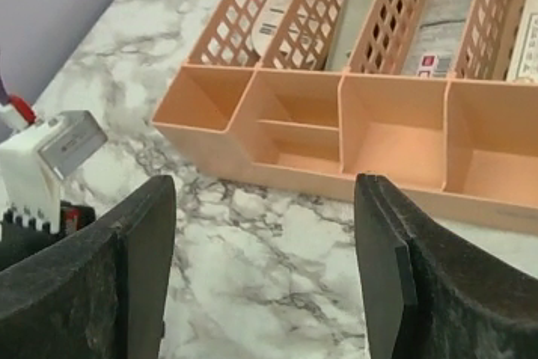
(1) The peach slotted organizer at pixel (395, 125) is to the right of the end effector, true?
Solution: yes
